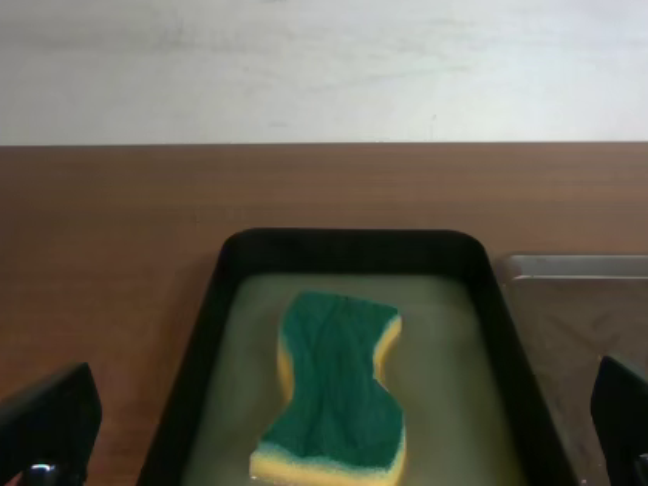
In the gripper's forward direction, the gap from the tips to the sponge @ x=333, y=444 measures 9.1 cm.
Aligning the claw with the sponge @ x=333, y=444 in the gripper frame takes 0.7 cm to the left and 13.1 cm down.
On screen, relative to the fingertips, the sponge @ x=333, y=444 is lower.
